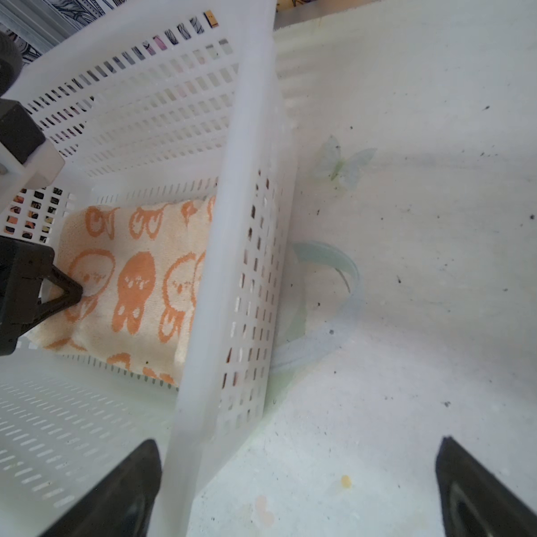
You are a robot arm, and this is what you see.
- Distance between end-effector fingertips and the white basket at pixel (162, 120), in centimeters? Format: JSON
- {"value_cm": 25.3}
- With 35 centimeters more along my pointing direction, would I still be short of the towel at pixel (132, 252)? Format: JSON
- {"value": false}
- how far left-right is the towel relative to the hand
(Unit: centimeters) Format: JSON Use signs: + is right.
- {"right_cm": -13.9}
